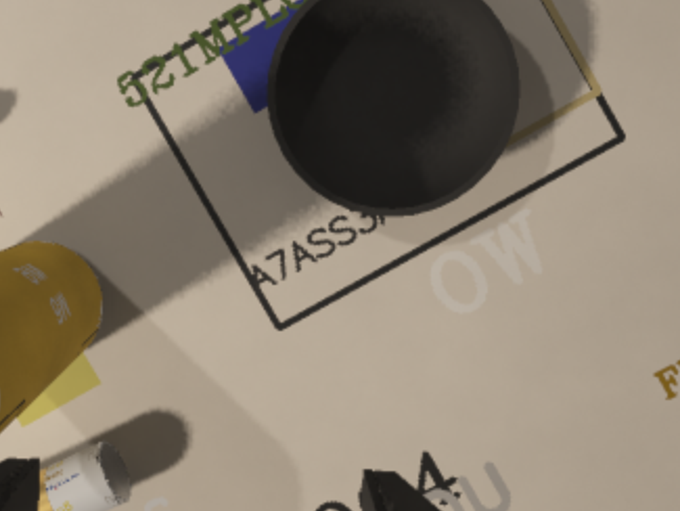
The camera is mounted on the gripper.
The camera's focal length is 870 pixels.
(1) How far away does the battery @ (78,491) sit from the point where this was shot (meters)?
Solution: 0.339 metres from the camera.
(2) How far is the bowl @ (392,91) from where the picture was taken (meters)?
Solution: About 0.342 metres from the camera.
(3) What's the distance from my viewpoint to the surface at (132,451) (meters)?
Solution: The depth is 0.364 metres.
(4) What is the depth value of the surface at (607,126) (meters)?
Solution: Its depth is about 0.352 metres.
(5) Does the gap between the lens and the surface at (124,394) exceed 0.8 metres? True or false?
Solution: False.
